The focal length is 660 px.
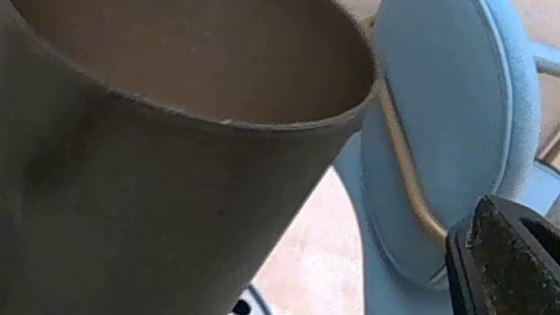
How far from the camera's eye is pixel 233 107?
163 mm

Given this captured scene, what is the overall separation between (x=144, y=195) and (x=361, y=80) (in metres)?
0.053

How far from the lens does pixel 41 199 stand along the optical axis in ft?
0.388

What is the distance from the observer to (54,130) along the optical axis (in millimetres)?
107

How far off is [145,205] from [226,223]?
0.050 ft

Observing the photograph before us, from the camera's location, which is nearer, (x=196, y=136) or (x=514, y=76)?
(x=196, y=136)

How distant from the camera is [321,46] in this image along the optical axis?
0.153m

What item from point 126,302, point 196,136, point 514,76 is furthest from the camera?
point 514,76

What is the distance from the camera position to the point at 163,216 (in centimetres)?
11.4

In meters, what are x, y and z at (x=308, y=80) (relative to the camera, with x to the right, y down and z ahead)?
(0.006, -0.017, 0.153)

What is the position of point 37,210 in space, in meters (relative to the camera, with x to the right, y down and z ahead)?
(-0.046, 0.010, 0.120)

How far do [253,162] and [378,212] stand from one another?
82.5 cm

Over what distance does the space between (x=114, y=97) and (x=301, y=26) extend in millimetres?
67

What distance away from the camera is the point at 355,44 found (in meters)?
0.147

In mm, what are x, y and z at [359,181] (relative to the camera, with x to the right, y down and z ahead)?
(113, 38, 1022)

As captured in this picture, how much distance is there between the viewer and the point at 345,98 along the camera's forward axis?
5.56 inches

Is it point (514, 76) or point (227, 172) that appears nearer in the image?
point (227, 172)

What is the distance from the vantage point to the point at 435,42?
806mm

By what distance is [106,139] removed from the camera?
10.4cm

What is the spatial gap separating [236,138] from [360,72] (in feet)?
0.153

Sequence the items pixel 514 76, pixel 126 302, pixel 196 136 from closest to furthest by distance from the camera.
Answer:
pixel 196 136
pixel 126 302
pixel 514 76
